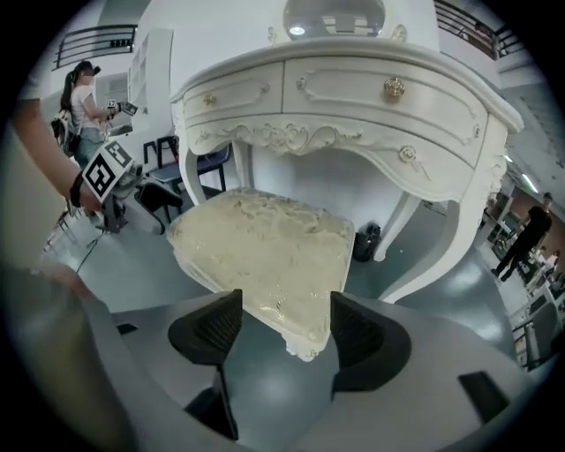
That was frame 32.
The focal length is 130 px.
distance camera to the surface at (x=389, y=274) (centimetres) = 62.7
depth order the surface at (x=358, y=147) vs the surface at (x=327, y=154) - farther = surface at (x=327, y=154)
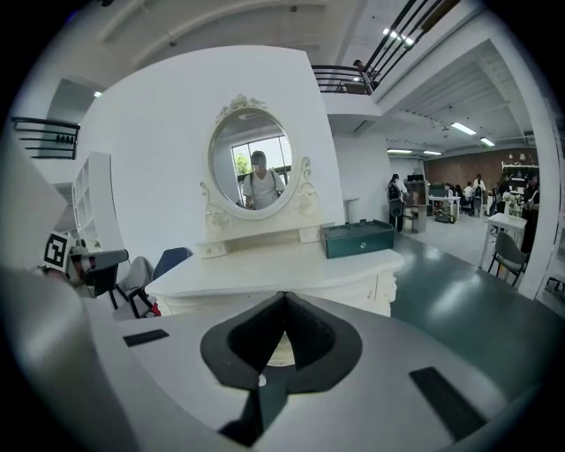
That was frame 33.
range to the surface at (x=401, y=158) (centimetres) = 328.1
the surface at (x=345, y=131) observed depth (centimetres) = 291.9
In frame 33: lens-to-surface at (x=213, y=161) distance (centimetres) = 66.2
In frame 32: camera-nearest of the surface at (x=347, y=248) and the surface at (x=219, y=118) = surface at (x=347, y=248)
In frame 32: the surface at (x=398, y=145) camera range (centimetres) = 15.4
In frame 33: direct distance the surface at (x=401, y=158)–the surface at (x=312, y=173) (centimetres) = 498.1
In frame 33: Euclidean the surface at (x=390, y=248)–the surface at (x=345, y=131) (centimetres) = 384.6
